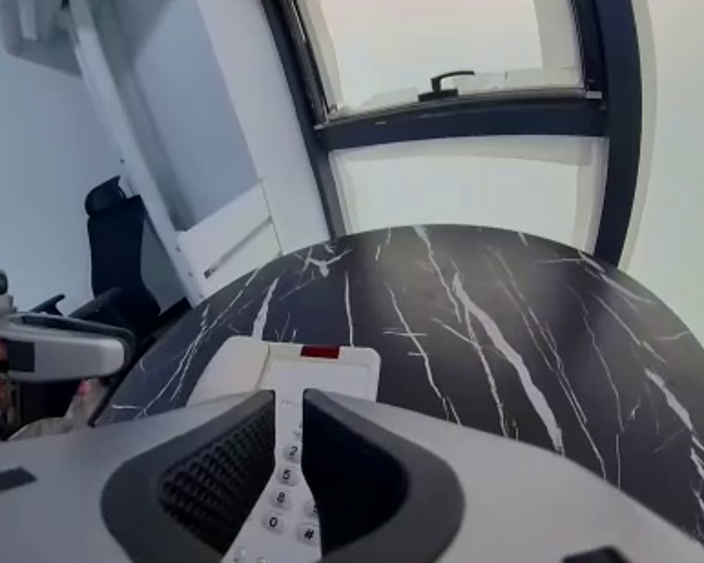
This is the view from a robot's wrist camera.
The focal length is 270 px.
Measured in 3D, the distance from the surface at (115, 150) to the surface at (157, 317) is 83.8 cm.
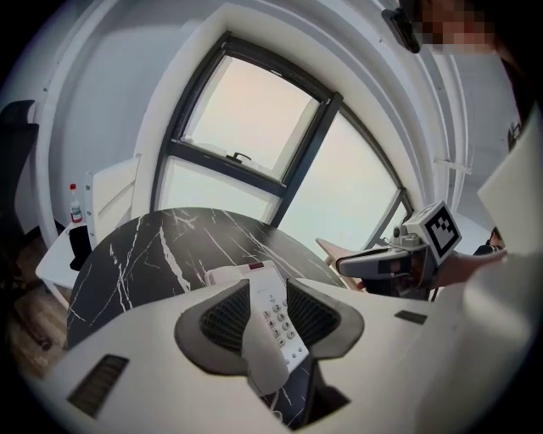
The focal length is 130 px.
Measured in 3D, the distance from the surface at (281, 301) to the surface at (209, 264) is 19.2 cm.
